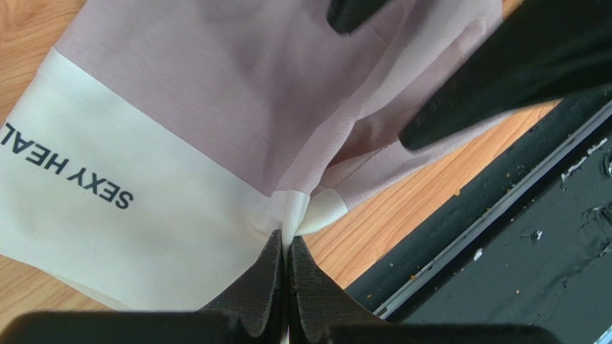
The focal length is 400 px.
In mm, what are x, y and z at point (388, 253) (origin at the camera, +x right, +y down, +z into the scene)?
(47, 46, 226)

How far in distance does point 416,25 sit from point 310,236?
108 millimetres

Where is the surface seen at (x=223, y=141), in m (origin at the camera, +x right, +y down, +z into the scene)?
(-0.034, -0.013, 0.166)

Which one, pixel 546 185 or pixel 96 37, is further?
pixel 546 185

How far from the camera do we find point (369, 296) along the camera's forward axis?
22.5cm

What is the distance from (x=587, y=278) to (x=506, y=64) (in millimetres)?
228

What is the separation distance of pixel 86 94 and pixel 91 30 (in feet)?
0.077

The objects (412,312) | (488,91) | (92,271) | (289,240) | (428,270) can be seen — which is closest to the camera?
(488,91)

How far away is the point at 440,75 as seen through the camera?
7.50 inches

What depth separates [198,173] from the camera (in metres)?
0.164

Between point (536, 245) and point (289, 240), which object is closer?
point (289, 240)

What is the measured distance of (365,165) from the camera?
0.163 m

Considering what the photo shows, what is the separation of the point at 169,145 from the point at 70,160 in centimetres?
3.6

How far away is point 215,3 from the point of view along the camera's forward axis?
15.9 cm

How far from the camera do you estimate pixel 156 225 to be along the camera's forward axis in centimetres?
16.0

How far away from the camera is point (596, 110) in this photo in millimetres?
252

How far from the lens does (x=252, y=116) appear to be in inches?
6.65
